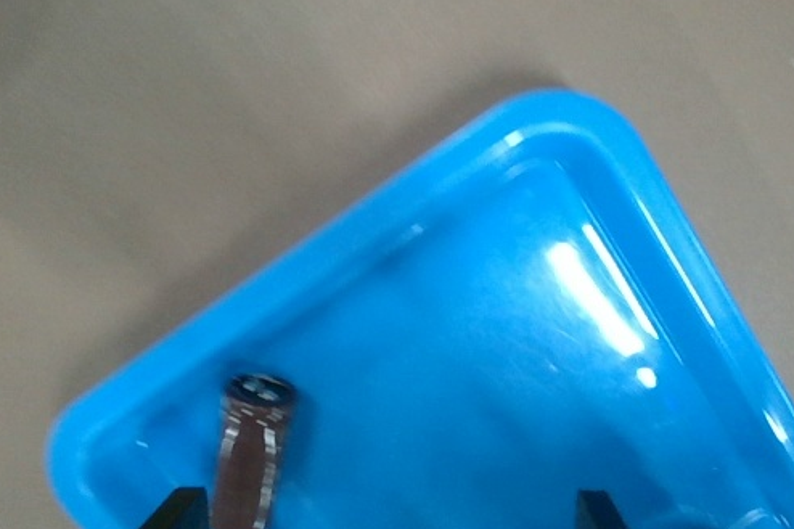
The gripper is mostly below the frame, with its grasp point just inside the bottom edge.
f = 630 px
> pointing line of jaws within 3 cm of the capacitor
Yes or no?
no
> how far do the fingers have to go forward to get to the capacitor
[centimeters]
7.9
